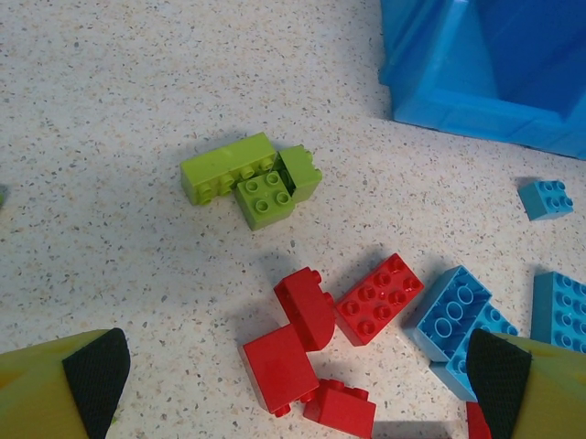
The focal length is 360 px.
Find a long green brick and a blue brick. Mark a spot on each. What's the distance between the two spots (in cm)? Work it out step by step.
Long green brick: pixel (211, 174), depth ≈ 23.2 cm
Blue brick: pixel (546, 201), depth ≈ 31.4 cm
Difference across the image ≈ 27.9 cm
Depth difference = 31.4 - 23.2 = 8.2 cm
Straight-line distance = √(difference across the image² + depth difference²) = √(27.9² + 8.2²) = 29.1 cm
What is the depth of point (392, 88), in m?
0.33
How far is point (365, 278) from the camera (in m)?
0.25
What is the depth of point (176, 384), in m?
0.21
